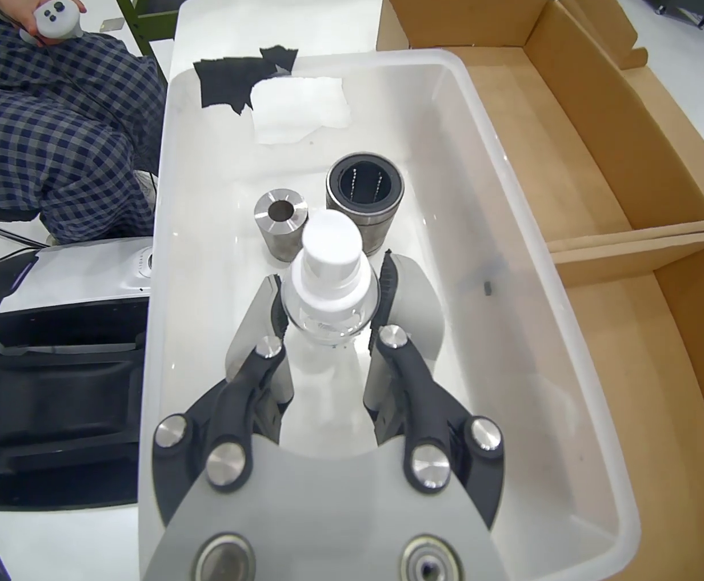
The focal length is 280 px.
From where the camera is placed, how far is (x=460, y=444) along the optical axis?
0.070 meters

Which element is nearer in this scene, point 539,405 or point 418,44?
point 539,405

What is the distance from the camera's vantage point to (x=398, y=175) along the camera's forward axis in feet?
0.584

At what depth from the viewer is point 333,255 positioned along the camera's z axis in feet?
0.265

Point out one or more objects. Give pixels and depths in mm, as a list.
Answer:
- black-lined linear bearing (366, 186): 195 mm
- white cap (330, 255): 81 mm
- short steel bushing (281, 222): 185 mm

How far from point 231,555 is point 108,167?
1.772ft

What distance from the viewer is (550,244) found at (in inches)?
6.89

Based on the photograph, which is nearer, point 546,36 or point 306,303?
point 306,303

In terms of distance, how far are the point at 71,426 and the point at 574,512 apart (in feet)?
2.176

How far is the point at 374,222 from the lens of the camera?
17.5cm

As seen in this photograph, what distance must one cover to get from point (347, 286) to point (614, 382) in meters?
0.259

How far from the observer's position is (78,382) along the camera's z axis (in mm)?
440

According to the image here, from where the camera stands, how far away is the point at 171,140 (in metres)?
0.157

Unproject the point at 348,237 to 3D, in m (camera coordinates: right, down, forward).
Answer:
(-0.002, -0.016, 0.082)

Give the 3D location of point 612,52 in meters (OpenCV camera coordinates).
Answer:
(0.381, -0.342, 0.347)

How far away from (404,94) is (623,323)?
0.877 ft

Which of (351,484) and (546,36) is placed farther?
(546,36)

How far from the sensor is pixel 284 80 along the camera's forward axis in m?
0.173
